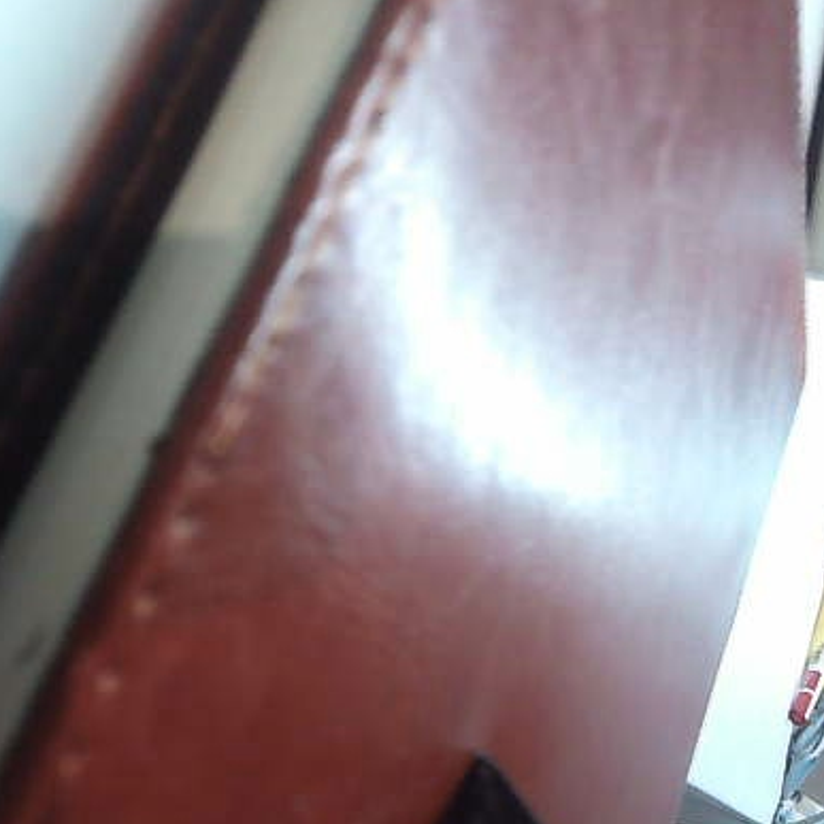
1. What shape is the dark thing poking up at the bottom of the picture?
Pointed, like a triangle
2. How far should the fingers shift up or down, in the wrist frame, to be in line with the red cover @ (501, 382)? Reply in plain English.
Offset is 0.041 m up.
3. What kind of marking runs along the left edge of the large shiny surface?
A line of stitching
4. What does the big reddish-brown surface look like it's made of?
Leather or something leather-like
